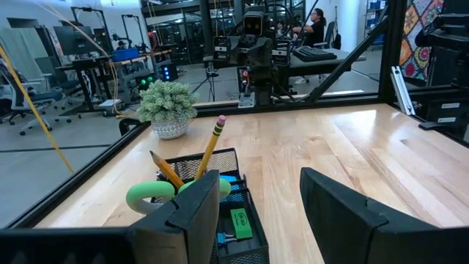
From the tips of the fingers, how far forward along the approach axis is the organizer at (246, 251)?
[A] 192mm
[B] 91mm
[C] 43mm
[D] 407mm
[B]
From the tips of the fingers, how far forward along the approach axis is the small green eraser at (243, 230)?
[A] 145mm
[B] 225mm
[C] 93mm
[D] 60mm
[A]
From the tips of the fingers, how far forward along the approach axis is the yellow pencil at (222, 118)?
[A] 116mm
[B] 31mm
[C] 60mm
[A]
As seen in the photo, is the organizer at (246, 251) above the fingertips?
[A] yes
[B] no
[B]
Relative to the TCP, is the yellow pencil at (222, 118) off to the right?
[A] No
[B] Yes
[A]
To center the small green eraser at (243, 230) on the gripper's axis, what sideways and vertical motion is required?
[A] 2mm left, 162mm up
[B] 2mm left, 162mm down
[B]
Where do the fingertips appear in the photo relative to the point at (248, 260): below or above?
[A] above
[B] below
[A]
